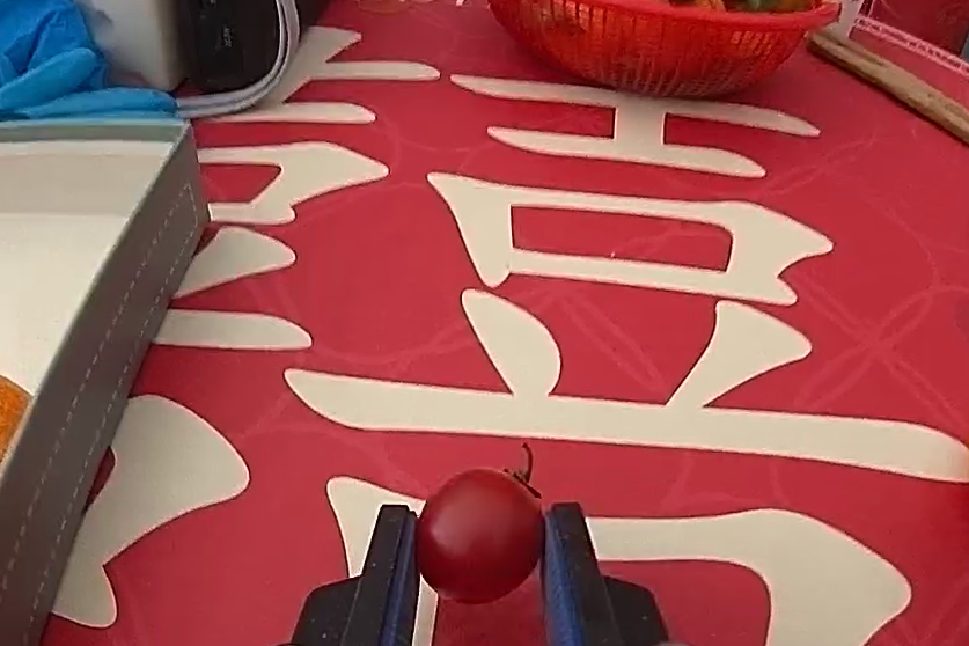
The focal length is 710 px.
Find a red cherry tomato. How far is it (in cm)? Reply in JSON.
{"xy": [483, 522], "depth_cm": 10.9}
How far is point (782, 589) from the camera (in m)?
0.136
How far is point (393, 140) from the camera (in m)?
0.237
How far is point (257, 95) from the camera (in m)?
0.244
